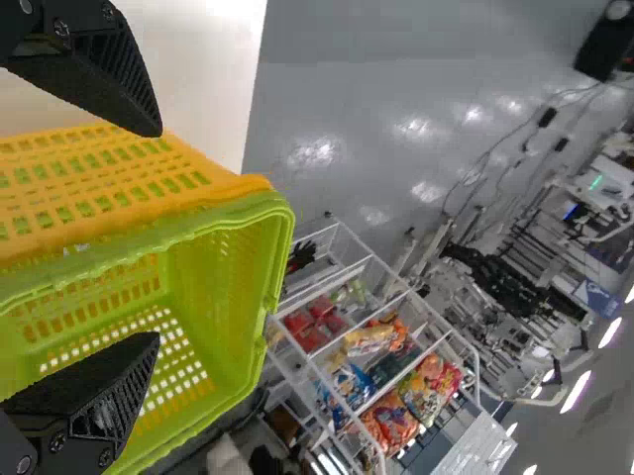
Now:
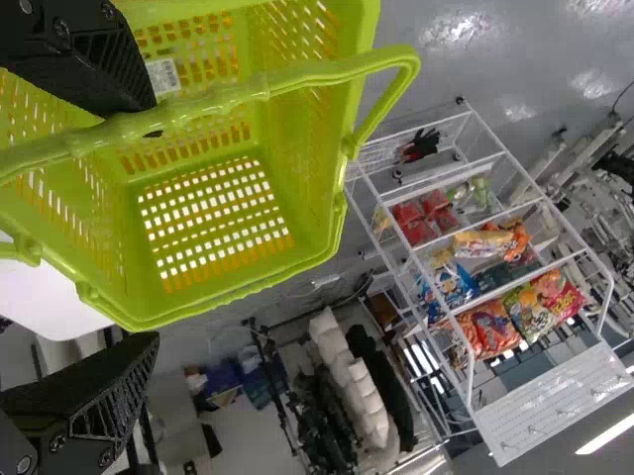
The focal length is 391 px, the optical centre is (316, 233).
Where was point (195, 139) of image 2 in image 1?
[105, 295]
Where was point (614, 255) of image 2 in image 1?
[473, 329]
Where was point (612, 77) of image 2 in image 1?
[439, 185]
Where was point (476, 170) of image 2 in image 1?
[352, 273]
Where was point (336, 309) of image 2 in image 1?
[234, 433]
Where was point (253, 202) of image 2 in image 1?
[168, 350]
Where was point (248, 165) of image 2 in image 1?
[159, 314]
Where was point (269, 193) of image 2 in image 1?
[184, 339]
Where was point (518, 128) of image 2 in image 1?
[378, 231]
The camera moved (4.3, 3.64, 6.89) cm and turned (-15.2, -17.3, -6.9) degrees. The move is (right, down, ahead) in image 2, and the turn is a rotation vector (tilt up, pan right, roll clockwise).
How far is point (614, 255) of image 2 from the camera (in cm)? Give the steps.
In image 1: (473, 329)
Lens distortion: small
Without the rotation = (473, 329) rotated by (15.2, 17.3, 6.9) degrees = (615, 259)
Parallax in y = 259 − 255 = 4 px, too small to triangulate
Depth by eye ≈ 294.0 cm
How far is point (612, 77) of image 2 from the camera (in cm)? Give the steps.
In image 1: (439, 185)
Lens distortion: small
Without the rotation = (439, 185) rotated by (15.2, 17.3, 6.9) degrees = (618, 82)
Parallax in x = 618 − 612 = 6 px, too small to triangulate
Depth by eye ≈ 250.1 cm
